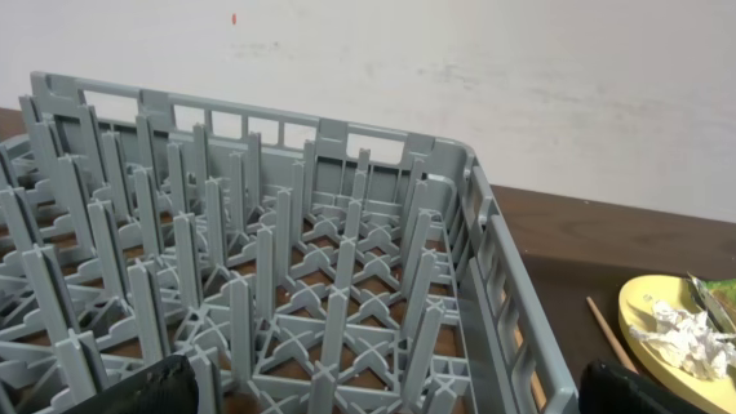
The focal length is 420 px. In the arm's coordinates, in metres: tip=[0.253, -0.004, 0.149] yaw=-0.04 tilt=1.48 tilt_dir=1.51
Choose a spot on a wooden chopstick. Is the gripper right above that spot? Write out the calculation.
Wooden chopstick: at (617, 347)
Spot straight below the gripper: below the picture
Gap right in the picture ≈ 0.221 m
Gap up in the picture ≈ 0.181 m
Picture right, in the arm's axes = (cos(yaw), sin(yaw)) = (cos(-0.04), sin(-0.04)) = (0.999, -0.040)
Picture up, in the arm's axes = (-sin(yaw), cos(yaw)) = (0.040, 0.999)
Move = gap right × picture right + gap up × picture up = 0.221 × (0.999, -0.040) + 0.181 × (0.040, 0.999) = (0.228, 0.172) m
Goal = tip + move = (0.253, -0.004) + (0.228, 0.172) = (0.481, 0.168) m
Distance to move = √(0.228² + 0.172²) = 0.286 m
Lined up (within 0.02 m)? 0.286 ≥ 0.02, so no
